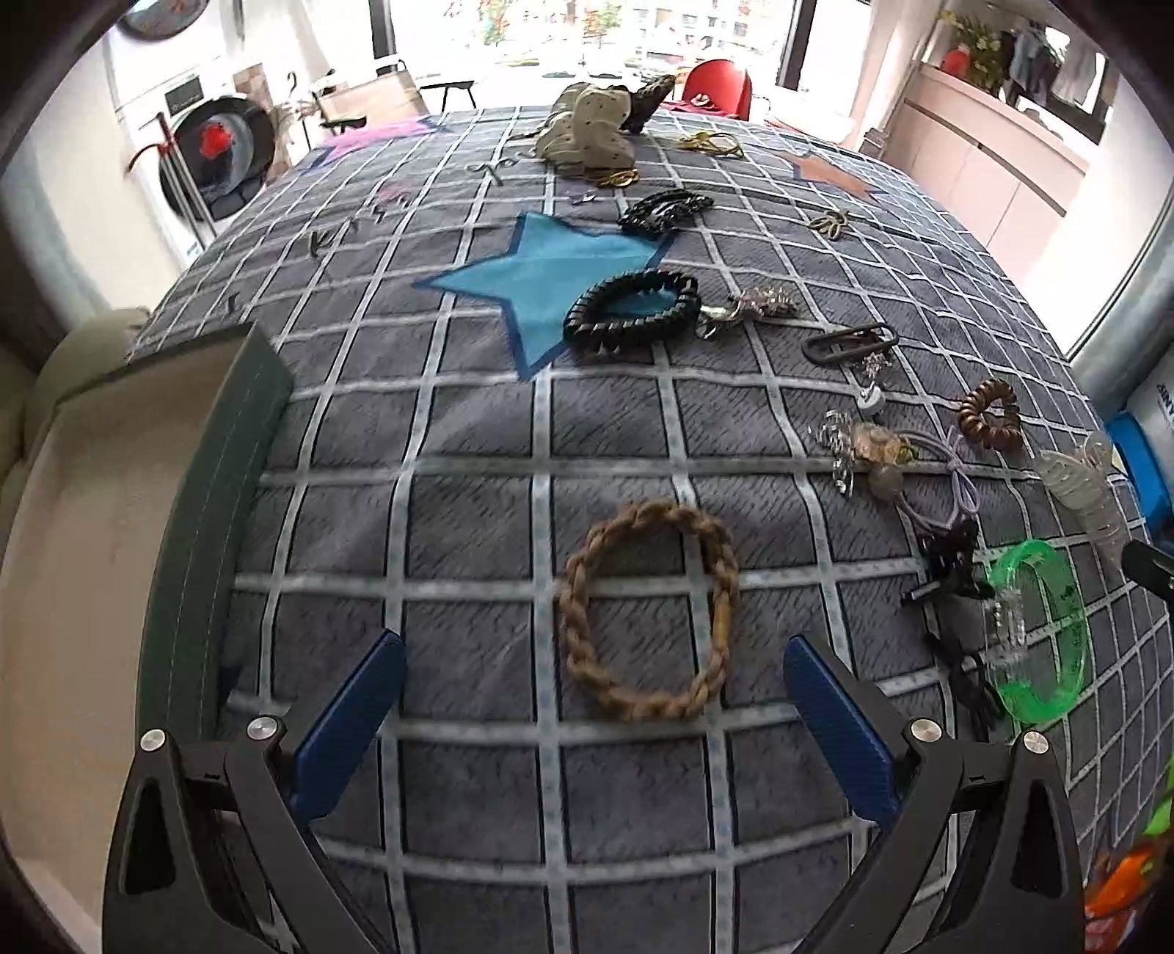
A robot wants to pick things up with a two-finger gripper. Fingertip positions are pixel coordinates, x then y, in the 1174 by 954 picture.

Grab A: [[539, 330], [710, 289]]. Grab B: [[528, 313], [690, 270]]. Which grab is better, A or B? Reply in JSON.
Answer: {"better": "A", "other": "slips"}

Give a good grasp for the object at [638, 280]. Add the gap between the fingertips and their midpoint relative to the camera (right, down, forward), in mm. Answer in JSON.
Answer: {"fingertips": [[592, 258], [693, 381]], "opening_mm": 87, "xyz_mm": [18, -78, 172]}

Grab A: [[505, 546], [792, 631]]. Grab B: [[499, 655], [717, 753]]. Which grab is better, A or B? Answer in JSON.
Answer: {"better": "A", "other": "slips"}

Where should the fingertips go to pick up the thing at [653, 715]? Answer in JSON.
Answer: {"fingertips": [[528, 568], [764, 649]]}

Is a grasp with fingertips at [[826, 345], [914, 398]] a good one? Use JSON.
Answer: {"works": true}

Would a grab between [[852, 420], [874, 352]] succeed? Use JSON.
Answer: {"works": false, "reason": "blocked"}

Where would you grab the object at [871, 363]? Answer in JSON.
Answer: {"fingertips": [[836, 369], [899, 404]]}

